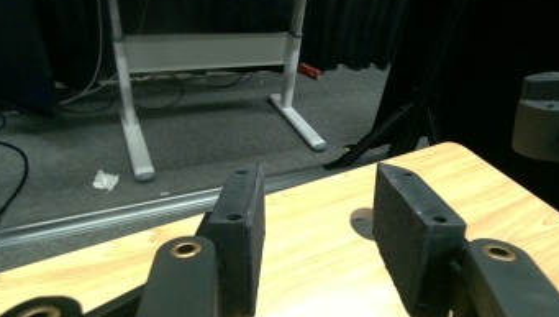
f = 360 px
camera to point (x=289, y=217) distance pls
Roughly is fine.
0.4 meters
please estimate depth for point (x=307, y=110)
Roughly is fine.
1.9 meters
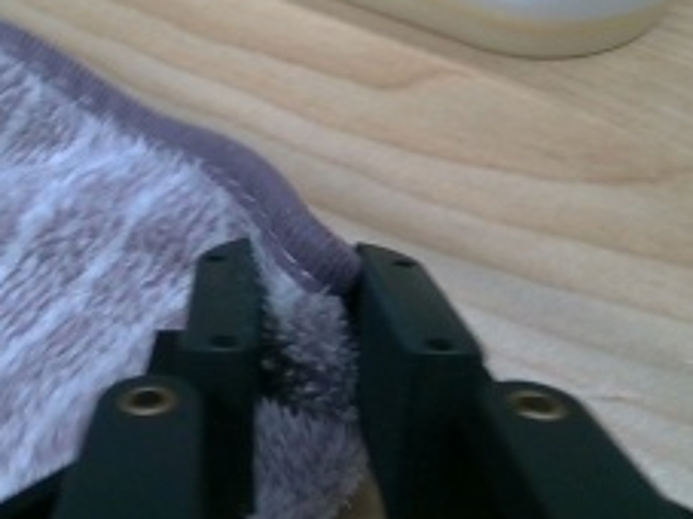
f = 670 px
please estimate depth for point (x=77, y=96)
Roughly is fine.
0.1 meters
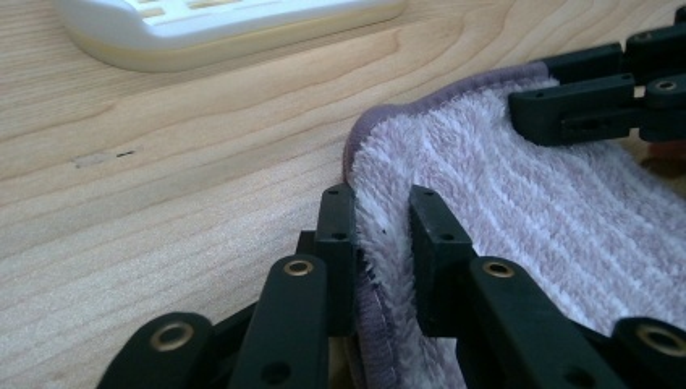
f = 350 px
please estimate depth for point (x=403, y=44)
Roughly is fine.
0.2 meters
